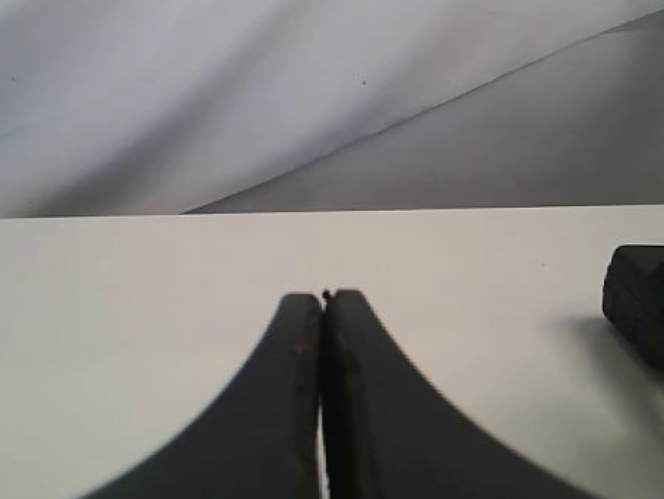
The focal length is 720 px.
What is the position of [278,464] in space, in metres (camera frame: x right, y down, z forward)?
(-0.005, 0.020, 0.069)

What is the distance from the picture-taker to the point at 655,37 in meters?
1.01

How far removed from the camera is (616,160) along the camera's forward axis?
108.9cm

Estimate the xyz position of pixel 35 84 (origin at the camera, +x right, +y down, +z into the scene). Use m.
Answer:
(-0.342, -0.191, 0.815)

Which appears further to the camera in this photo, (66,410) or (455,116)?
(455,116)

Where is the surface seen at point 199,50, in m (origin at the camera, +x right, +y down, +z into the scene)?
(-0.159, -0.239, 0.845)

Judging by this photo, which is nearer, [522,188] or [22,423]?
[22,423]

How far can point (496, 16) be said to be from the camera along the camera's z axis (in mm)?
932

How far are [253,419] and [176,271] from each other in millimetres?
537

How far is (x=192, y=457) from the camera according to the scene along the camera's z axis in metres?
0.07

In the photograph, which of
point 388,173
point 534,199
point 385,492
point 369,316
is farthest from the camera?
point 534,199

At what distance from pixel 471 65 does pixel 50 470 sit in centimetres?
74.3

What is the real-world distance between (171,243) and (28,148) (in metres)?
0.32

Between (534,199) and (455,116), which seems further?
(534,199)

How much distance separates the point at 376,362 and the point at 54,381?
1.401ft

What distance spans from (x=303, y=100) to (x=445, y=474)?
87.2cm

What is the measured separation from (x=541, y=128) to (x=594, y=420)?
654 millimetres

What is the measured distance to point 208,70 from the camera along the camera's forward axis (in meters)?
0.86

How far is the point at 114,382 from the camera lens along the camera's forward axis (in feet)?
1.55

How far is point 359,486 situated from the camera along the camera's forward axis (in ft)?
0.23

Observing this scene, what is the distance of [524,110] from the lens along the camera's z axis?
1.01 meters

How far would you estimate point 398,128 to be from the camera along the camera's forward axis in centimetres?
96.9

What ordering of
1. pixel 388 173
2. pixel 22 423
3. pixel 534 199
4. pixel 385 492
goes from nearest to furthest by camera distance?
pixel 385 492 → pixel 22 423 → pixel 388 173 → pixel 534 199
